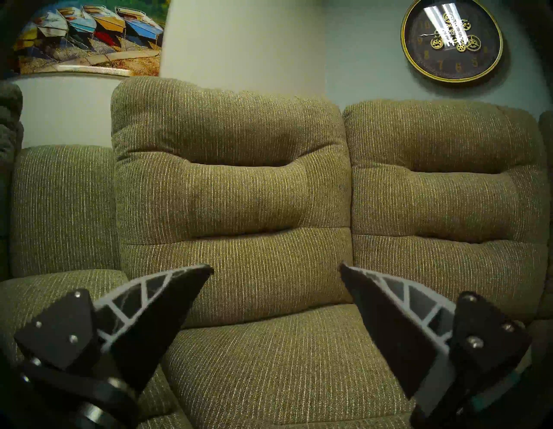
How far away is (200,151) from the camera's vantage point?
55.4 cm

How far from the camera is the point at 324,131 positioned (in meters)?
0.64

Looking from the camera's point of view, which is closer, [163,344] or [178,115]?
[163,344]

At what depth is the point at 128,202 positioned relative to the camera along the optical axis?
1.508 ft

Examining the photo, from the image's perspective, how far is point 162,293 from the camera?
74 mm

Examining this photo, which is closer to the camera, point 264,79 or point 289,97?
point 289,97

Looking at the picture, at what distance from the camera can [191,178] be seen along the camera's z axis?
19.86 inches

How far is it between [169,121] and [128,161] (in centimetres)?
14.2

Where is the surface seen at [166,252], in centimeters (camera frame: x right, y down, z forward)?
(-24.4, 9.5, 46.3)

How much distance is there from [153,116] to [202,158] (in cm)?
16.1

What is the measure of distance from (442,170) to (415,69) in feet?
2.70

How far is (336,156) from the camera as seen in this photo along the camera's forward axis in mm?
626

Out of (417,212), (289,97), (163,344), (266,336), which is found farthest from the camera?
(289,97)

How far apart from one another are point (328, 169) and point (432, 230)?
13.39 inches

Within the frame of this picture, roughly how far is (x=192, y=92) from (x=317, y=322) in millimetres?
661

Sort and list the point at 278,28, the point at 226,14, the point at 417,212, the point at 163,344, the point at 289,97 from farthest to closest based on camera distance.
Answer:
the point at 278,28 → the point at 226,14 → the point at 289,97 → the point at 417,212 → the point at 163,344

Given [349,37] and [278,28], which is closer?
[278,28]

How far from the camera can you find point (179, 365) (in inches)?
12.62

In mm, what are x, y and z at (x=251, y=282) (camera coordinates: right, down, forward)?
(-52, 167, 483)

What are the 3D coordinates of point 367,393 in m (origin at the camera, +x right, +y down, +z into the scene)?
(0.135, 0.263, 0.254)

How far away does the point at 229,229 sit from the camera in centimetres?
53.4

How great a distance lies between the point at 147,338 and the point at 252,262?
444 millimetres

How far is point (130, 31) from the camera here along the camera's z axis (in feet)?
2.29
